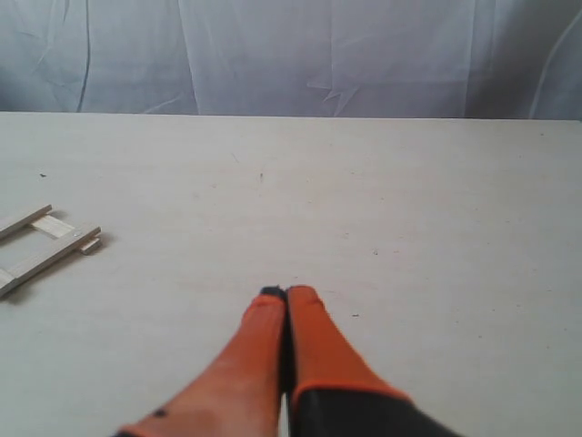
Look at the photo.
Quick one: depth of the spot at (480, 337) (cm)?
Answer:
33.2 centimeters from the camera.
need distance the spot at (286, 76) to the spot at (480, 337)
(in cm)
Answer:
My estimate is 55.1 centimeters.
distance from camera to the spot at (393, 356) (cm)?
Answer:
Depth: 32.0 centimeters.
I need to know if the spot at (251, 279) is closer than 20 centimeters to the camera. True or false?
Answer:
False
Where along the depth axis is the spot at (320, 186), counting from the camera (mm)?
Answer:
It's 516 millimeters away.
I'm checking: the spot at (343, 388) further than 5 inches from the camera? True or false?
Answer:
False
